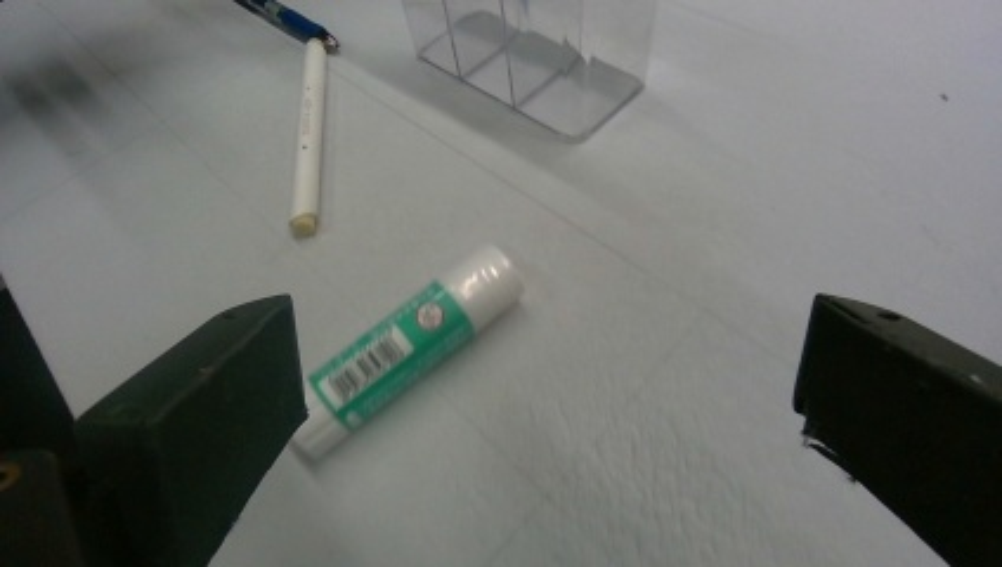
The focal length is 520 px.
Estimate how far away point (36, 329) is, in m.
0.234
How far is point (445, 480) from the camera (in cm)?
17.9
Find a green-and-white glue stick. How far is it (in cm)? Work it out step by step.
Location: (407, 346)
Edge pixels: (378, 321), (421, 377)
Apparent span = sqrt((421 - 378)^2 + (377 - 321)^2) = 71 px
Real span ≈ 2.6 cm
Depth = focal length * real span / apparent span = 520 * 2.6 / 71 = 19.0 cm
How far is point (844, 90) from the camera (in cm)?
25.4
